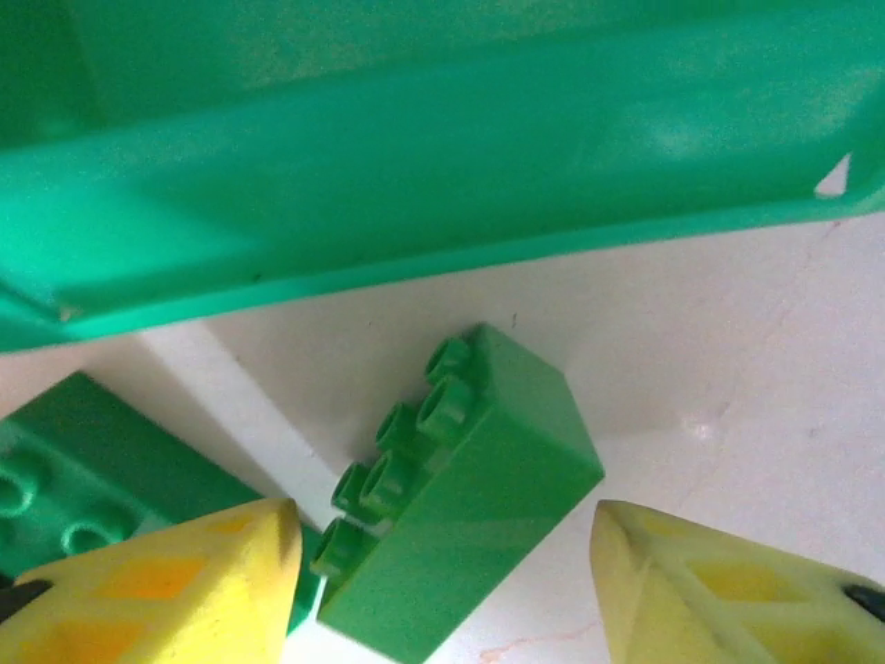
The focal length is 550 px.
**If this photo were mirrored horizontally, on which side of the dark green brick at (69, 477) would the gripper appear, right or left?**
left

**Would a sideways shift to the camera's left take the gripper toward or away from the dark green brick at (69, 477)?**
toward

